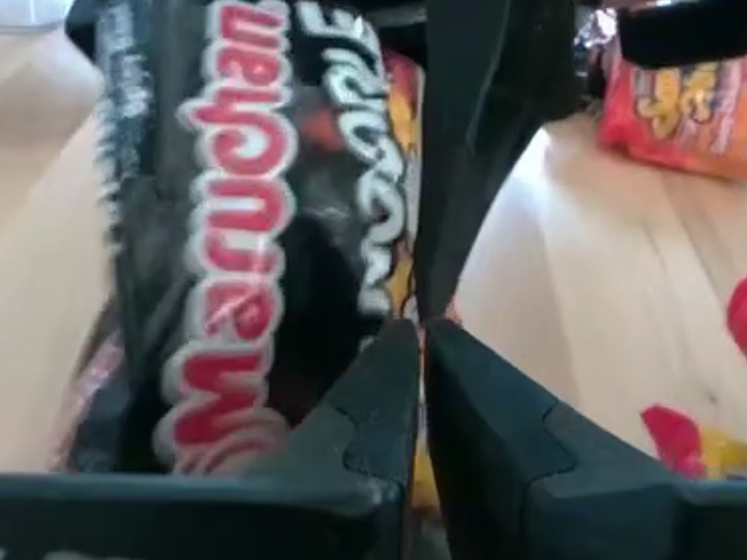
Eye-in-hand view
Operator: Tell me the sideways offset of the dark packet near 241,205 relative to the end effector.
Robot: left by 2.9 cm
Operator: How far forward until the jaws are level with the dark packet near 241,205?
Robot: 0.7 cm
